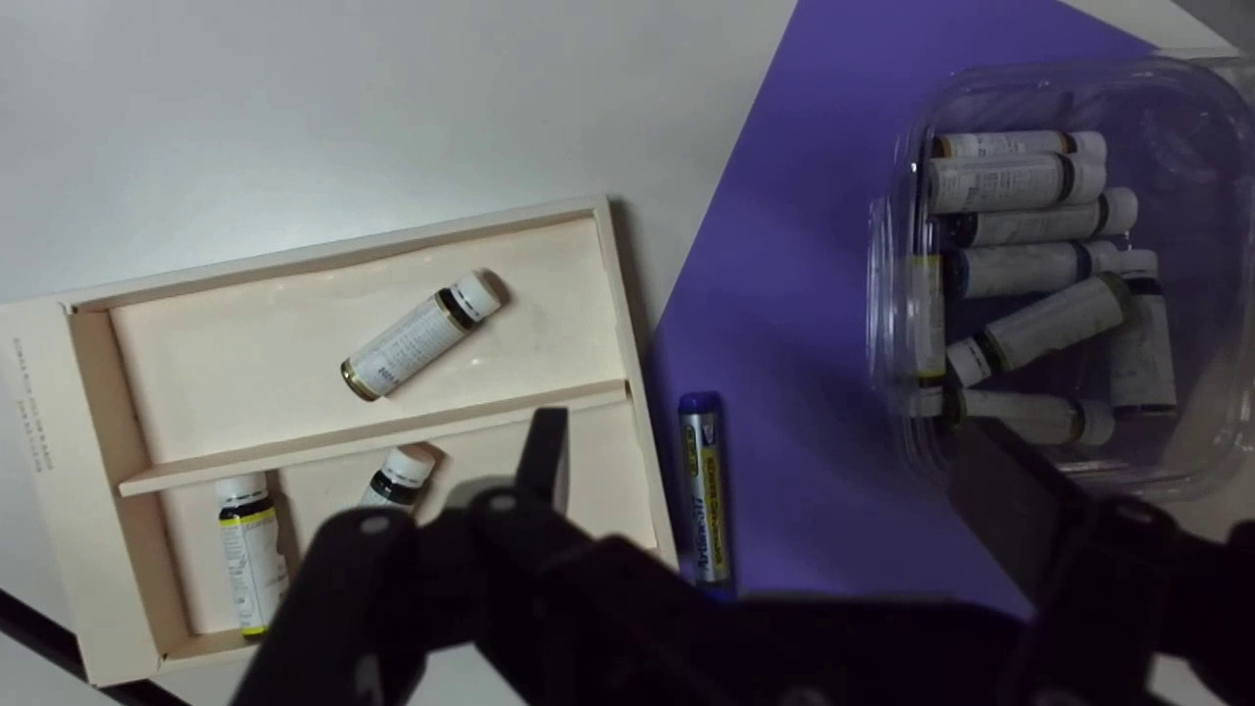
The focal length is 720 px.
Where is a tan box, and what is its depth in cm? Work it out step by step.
Pixel: (172, 369)
Edges: (40, 498), (641, 380)
Apparent size = √((641 - 40)² + (498 - 380)²) = 612 px
True size ≈ 28.3 cm
Distance = focal length × true size / apparent size = 720 × 28.3 / 612 = 33.3 cm
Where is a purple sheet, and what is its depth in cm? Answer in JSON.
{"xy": [847, 528], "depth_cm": 36.4}
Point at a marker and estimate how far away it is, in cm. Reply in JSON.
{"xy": [699, 403], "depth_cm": 34.4}
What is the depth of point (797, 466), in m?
0.360
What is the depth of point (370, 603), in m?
0.091
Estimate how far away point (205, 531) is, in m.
0.359
